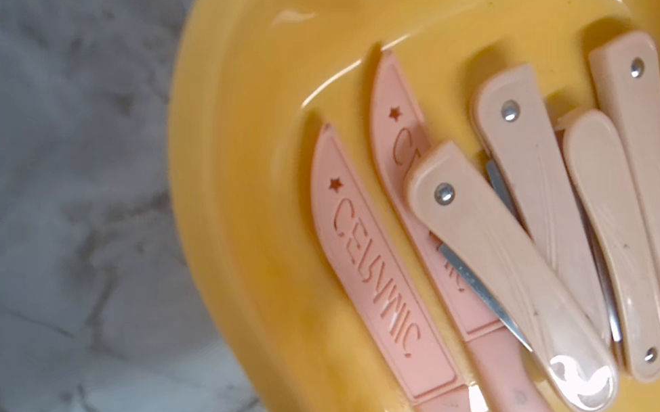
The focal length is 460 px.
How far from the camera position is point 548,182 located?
5.52 inches

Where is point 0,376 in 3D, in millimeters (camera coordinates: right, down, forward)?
(-84, 43, 131)

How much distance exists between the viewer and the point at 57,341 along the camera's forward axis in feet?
0.434

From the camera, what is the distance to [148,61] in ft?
0.442

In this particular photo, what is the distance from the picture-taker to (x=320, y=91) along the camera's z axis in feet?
0.463

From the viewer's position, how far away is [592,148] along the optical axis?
0.142 m

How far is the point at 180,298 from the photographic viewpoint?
0.447 feet

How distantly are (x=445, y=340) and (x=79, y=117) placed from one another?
0.117 meters

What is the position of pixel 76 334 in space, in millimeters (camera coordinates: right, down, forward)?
(-67, 34, 133)

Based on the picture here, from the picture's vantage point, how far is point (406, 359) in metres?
0.139

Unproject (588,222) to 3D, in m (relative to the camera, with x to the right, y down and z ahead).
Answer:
(0.089, 0.005, 0.145)

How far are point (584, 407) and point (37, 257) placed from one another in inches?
6.70

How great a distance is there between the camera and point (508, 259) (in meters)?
0.134

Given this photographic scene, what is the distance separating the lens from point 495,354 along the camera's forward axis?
5.48 inches

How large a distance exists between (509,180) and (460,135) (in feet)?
0.068

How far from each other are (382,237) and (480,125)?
0.044 meters

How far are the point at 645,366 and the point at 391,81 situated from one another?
13.1 centimetres
